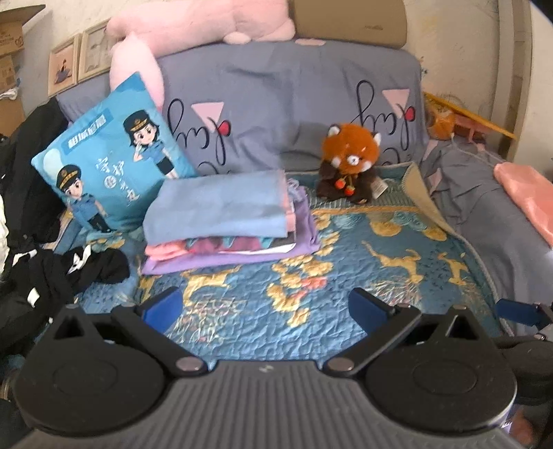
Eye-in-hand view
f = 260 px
Would you say the surface at 275,305 lies more than 900 mm from where the camera is? Reply YES or NO.

NO

How far is the surface at 200,182 from where the picture was taken (mm)?

The estimated depth of the surface at 200,182 from the camera is 615 mm.

From the camera's viewpoint, is the surface at 329,250 closer in than the surface at 405,143? Reply YES or NO.

YES

How far away does the surface at 300,167 sit from the point where this was shot (mm)?

The camera is separated from the surface at 300,167 by 797 mm.

the camera and the surface at 162,305 less than 40 mm apart? Reply YES or NO.

NO

What depth would a depth sensor at the camera report for the surface at 395,260 (mm)?

From where the picture was taken, the surface at 395,260 is about 527 mm away.

Using depth, how far is the surface at 329,250 from the surface at 395,260 (mm)?

The surface at 395,260 lies at a distance from the surface at 329,250 of about 153 mm.

